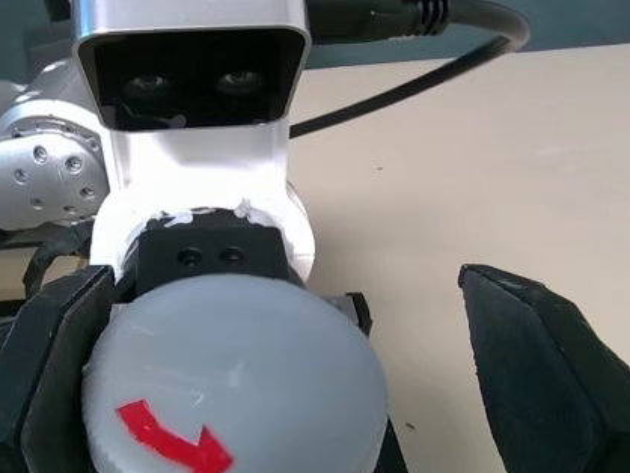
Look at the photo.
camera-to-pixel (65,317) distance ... 0.10 metres
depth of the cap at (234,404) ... 0.09 metres
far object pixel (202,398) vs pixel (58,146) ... pixel (58,146)
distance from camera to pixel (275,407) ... 0.10 metres
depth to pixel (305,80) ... 0.66 metres
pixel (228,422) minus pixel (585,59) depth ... -0.59 metres
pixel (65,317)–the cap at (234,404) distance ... 0.03 metres
